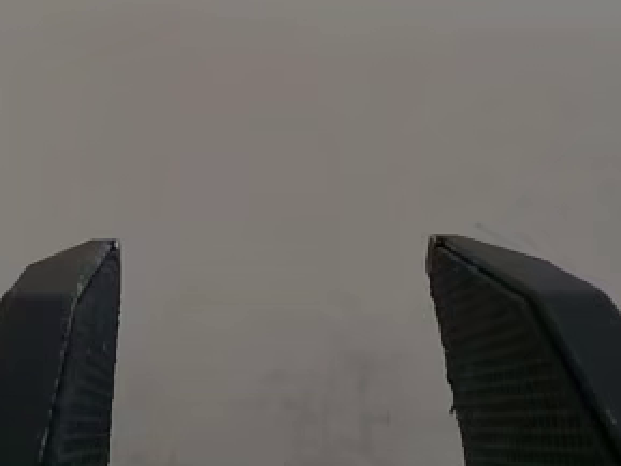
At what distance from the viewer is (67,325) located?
72 mm

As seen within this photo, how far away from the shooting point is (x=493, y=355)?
8.7 cm

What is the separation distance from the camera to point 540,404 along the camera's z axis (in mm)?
77

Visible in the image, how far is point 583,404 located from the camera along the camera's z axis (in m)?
0.07

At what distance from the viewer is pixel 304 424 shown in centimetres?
10.9

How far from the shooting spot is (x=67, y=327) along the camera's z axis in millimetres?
72

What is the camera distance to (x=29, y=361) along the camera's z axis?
0.224 ft
